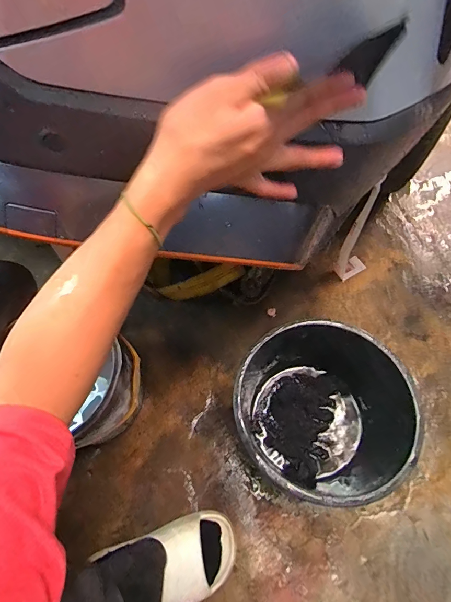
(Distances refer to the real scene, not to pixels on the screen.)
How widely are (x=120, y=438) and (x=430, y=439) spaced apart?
0.614 meters

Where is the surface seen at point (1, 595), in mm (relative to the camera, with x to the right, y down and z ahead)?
(-128, 169, 203)

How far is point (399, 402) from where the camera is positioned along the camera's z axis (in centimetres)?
63.8

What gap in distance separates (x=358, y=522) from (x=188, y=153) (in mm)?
699

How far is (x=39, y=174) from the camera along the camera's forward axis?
324 millimetres

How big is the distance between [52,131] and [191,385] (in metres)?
0.571

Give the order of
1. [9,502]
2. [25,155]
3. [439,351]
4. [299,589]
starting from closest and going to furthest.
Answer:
[9,502]
[25,155]
[299,589]
[439,351]

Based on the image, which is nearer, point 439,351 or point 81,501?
point 81,501

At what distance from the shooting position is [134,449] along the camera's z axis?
2.318 ft

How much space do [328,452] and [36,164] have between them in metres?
0.645

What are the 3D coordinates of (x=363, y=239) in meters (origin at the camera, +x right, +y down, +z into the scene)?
(0.348, -0.156, 0.889)

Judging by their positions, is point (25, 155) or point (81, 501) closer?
point (25, 155)

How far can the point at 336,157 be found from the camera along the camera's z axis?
1.058ft

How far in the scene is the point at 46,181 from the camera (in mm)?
327

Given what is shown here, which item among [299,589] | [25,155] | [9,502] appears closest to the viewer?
[9,502]

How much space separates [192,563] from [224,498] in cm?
11.4

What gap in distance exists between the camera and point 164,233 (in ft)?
0.914

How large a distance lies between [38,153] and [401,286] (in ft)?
2.582

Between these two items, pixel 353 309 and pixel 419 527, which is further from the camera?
pixel 353 309

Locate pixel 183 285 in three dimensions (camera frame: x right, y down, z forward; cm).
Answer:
(-8.9, -3.3, 73.2)

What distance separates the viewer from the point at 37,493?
0.250 m

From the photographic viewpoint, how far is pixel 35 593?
8.46 inches

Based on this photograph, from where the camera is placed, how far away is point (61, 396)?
28.6 cm
